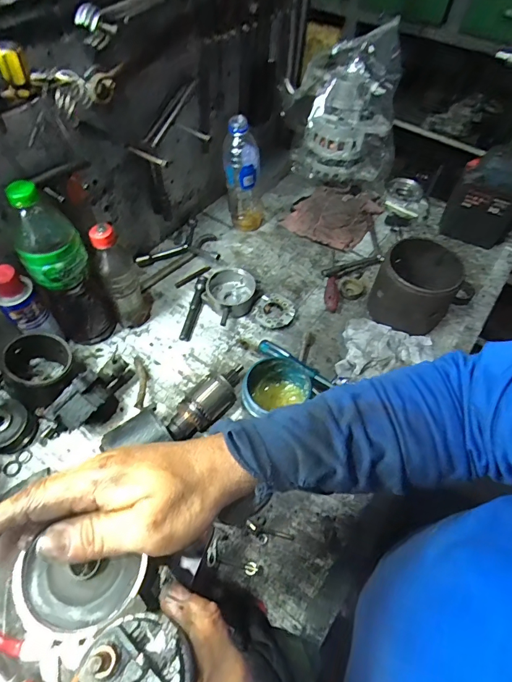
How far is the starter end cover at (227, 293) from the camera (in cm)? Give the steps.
Edges: (224, 267), (224, 325)
Actual span ~ 9.9 cm
Apparent span = 325 - 267 = 58 px
Focal length ~ 400 px
Distance = focal length * actual span / apparent span = 400 * 9.9 / 58 = 68.3 cm
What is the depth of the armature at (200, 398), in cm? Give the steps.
Edges: (167, 431), (243, 367)
Actual span ~ 14.2 cm
Apparent span = sqrt((243 - 167)**2 + (431 - 367)**2) = 99 px
Distance = focal length * actual span / apparent span = 400 * 14.2 / 99 = 57.4 cm
